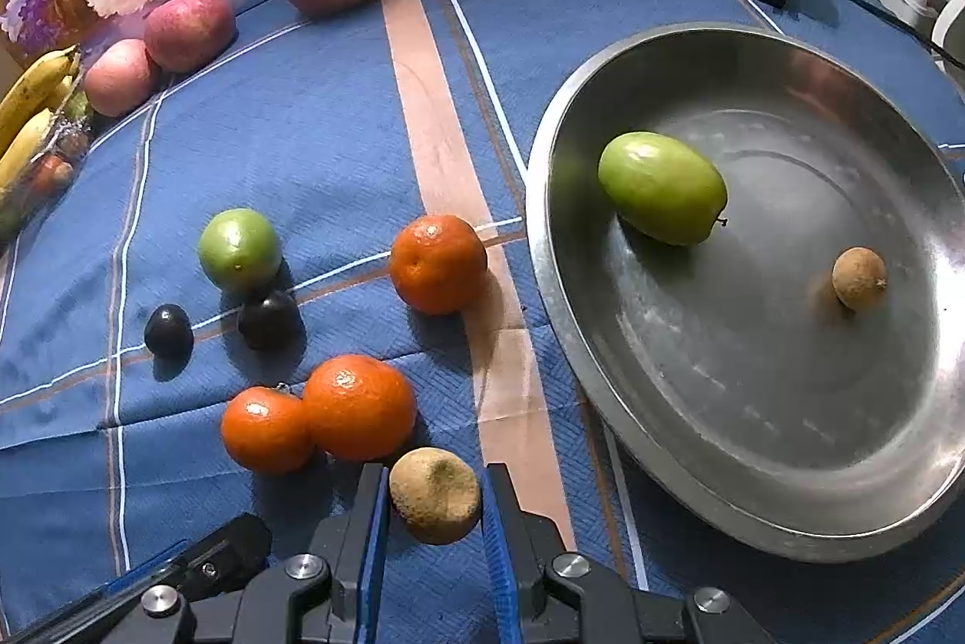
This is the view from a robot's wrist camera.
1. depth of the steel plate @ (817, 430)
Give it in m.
0.132 m or so.
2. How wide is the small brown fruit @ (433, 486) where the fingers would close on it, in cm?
That'd be about 2.2 cm.
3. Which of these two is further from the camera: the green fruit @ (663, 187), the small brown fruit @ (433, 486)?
It would be the green fruit.
